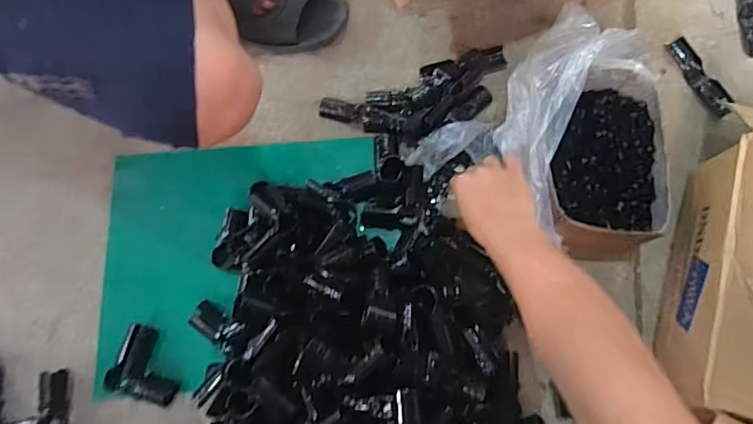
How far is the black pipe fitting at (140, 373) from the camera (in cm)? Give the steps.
Edge pixels: (106, 371), (178, 393)
Actual size ~ 9.3 cm
Apparent size = sqrt((178 - 106)**2 + (393 - 371)**2) = 75 px
Focal length ~ 540 px
Distance = focal length * actual size / apparent size = 540 * 9.3 / 75 = 67.0 cm
